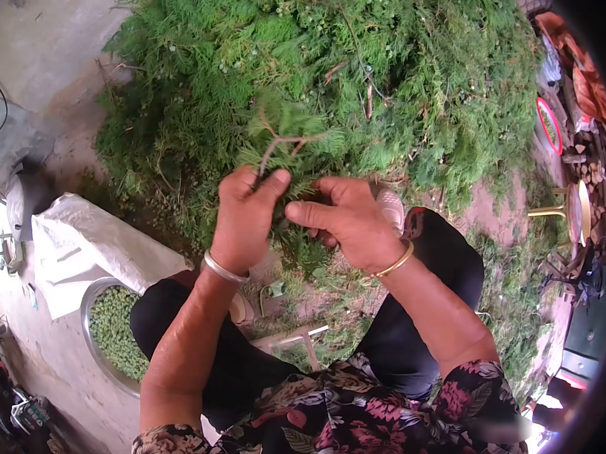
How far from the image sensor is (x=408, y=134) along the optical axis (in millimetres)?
574

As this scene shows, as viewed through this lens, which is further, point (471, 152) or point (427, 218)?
point (471, 152)

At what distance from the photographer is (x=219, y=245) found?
0.217m

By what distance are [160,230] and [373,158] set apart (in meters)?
0.733

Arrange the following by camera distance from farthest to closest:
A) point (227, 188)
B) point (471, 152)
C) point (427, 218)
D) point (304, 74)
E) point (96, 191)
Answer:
point (96, 191) > point (471, 152) > point (304, 74) > point (427, 218) > point (227, 188)

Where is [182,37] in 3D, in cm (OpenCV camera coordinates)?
(-29.2, -49.0, 38.9)

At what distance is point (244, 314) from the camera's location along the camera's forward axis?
59.4cm

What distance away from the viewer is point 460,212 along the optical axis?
0.719 m

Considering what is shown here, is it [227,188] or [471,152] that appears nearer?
[227,188]

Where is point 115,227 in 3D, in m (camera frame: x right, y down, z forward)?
(-0.574, 0.007, 0.547)

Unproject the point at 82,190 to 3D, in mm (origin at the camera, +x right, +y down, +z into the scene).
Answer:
(-944, -151, 660)

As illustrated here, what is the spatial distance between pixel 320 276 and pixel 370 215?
49.5 centimetres

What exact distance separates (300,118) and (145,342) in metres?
0.382

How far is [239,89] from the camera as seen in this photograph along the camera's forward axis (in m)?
0.477

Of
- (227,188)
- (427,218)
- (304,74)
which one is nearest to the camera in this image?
(227,188)

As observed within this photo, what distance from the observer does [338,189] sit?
24.1cm

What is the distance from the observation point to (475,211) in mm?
716

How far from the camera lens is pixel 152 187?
669 millimetres

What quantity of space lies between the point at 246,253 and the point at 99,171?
0.917m

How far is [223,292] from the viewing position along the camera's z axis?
22.1cm

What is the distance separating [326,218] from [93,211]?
30.08 inches

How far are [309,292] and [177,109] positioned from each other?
2.125ft
